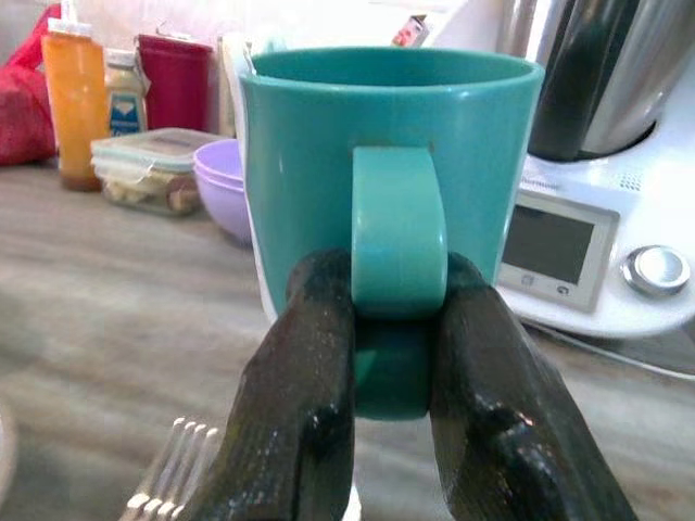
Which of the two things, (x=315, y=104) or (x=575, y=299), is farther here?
(x=575, y=299)

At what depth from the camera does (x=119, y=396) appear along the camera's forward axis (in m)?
0.215

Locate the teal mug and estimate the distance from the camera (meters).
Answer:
(391,163), 0.082 meters

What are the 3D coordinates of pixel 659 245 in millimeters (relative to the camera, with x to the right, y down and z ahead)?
(215, -5, 304)

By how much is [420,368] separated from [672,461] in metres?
0.240

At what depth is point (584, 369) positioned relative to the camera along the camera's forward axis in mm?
297

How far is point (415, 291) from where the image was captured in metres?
0.070

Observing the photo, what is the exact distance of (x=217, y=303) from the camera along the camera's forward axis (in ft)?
1.008

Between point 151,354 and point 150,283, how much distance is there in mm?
84

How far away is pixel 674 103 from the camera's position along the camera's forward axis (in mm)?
351

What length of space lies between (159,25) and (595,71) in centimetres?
63.8

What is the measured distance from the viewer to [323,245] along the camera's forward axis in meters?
0.103

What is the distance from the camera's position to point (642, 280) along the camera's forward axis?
297 mm

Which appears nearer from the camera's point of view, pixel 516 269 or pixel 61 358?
pixel 61 358

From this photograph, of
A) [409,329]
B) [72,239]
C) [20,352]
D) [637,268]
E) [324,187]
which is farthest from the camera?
[72,239]

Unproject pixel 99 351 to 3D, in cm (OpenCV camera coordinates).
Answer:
(-13.8, 5.4, 24.4)

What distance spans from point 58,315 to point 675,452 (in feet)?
1.193

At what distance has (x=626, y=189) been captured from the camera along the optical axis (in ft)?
1.077
